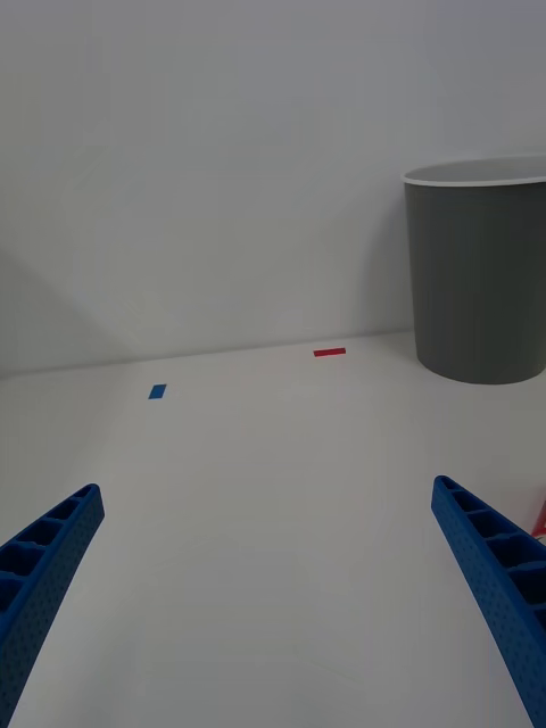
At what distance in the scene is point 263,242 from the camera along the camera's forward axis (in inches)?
24.26

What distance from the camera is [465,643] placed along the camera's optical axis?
0.27 meters

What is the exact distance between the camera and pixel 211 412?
55.1 centimetres

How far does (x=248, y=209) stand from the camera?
59.5cm

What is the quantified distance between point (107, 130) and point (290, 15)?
25.0cm

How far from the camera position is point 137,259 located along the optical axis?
24.65 inches

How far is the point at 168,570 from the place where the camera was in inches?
13.60

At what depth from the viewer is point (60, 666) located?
0.29 meters

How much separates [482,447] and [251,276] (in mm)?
374

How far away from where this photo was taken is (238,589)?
324mm

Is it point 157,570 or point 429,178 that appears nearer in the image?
point 157,570

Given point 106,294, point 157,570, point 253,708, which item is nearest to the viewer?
point 253,708

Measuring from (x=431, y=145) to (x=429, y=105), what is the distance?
0.147 ft

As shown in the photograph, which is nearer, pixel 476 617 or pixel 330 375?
pixel 476 617

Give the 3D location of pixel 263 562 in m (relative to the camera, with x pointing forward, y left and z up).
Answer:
(0.343, 0.006, -0.151)

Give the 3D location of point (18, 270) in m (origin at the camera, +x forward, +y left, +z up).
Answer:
(0.631, 0.359, 0.137)

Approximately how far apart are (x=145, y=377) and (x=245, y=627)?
42.6 cm
